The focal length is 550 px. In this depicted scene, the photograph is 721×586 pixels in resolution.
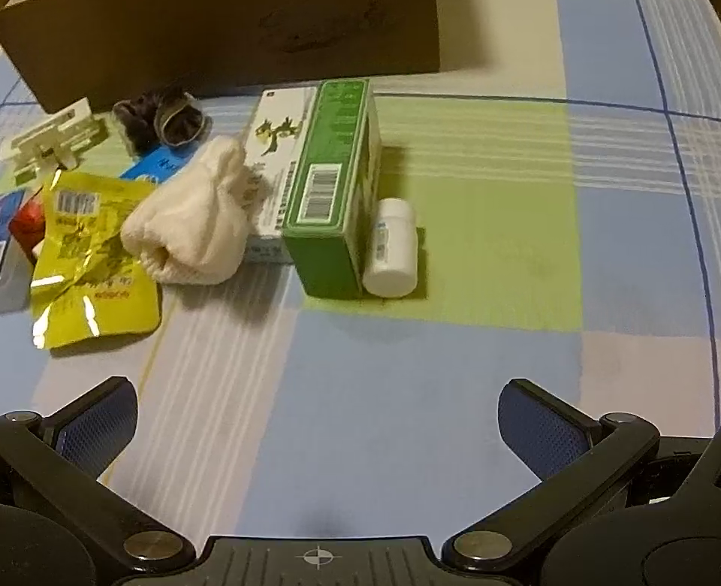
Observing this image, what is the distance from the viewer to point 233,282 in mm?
315

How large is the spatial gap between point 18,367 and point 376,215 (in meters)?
0.237

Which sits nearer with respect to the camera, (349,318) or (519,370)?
(519,370)

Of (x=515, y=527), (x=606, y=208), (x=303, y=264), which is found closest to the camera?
(x=515, y=527)

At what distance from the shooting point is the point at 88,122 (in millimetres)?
386

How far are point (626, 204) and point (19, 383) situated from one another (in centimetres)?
38.3

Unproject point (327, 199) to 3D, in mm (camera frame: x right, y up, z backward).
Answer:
(-16, 44, -265)

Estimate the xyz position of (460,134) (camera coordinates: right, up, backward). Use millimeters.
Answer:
(66, 102, -353)

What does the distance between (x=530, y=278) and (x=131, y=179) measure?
268mm

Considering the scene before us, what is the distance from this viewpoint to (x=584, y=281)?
0.288 metres

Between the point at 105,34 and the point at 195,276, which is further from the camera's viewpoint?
the point at 105,34

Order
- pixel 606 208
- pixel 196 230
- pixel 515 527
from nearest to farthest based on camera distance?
pixel 515 527 → pixel 196 230 → pixel 606 208

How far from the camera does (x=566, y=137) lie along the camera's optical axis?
341mm

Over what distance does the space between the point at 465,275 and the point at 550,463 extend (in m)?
0.197

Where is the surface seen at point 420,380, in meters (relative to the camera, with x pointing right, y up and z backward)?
(0.029, -0.043, -0.273)

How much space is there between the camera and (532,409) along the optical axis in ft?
0.387

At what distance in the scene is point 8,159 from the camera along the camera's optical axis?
373mm

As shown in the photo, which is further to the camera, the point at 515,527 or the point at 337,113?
the point at 337,113

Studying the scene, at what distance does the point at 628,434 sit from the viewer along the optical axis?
0.085m

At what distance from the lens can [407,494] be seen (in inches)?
9.65

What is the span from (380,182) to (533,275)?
111 millimetres

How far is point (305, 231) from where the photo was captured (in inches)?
10.14

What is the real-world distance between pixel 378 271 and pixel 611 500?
210 millimetres
